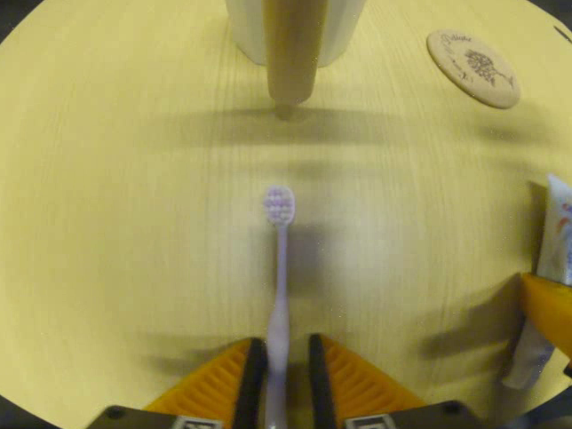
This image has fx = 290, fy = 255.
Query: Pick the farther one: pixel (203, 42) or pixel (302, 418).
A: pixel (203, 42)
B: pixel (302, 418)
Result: A
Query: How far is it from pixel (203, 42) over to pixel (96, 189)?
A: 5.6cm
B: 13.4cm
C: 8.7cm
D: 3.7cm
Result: B
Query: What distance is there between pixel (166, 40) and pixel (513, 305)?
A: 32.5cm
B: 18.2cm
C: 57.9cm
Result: A
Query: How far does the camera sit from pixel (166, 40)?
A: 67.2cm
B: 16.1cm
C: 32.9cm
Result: B
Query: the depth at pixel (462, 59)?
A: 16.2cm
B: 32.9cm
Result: A
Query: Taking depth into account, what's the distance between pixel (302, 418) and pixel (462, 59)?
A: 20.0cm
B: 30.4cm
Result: B
